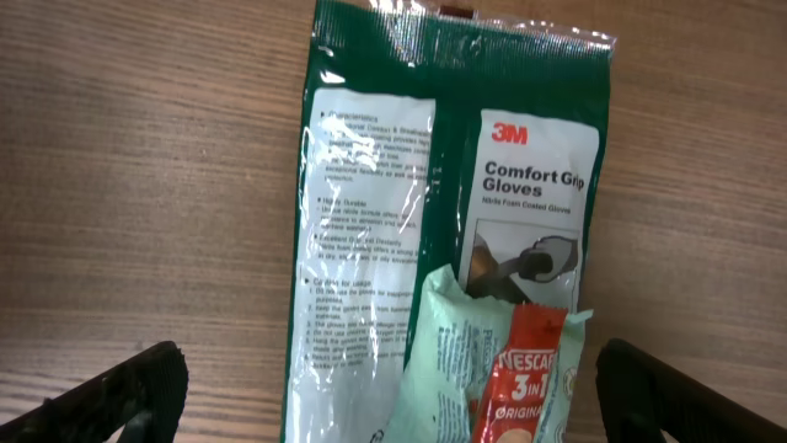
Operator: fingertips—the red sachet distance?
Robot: 59 mm.
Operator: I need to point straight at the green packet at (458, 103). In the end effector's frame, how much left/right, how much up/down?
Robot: 28 mm to the right / 43 mm up.
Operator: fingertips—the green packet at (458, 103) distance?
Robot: 116 mm.
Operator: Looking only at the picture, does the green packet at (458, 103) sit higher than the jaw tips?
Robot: Yes.
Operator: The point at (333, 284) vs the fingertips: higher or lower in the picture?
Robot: Higher.
